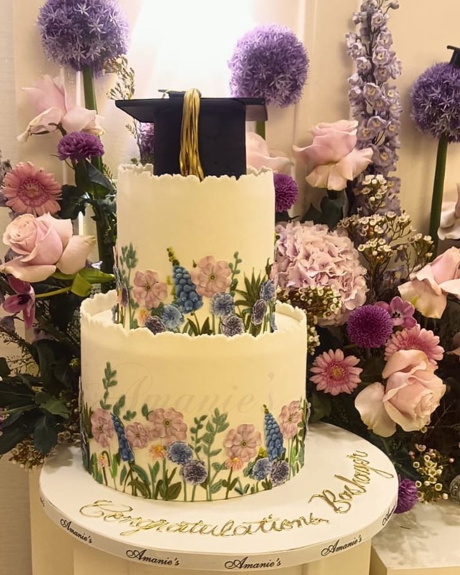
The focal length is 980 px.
Query: nearer the camera? the flower stem at column 438, row 191 or the two tier cake
Result: two tier cake
Query: Would the two tier cake make it through a 10 in-wide passage?
Result: Yep.
Query: The cake bottom tier at column 191, row 407 width in inches? A rough figure will do. Digits only.
Result: 8
Query: What depth would a depth sensor at the camera report for the gold tassel in inches? A rough figure will do. Digits only.
Result: 34
Query: How far do you reckon the cake bottom tier at column 191, row 407 is from the black mortarboard at column 209, row 130 in inches? A rough figure will do. Digits only.
Result: 10
Query: Figure out the length of the white cake board. I need it in inches. A rough figure will do. Digits only.
Result: 12
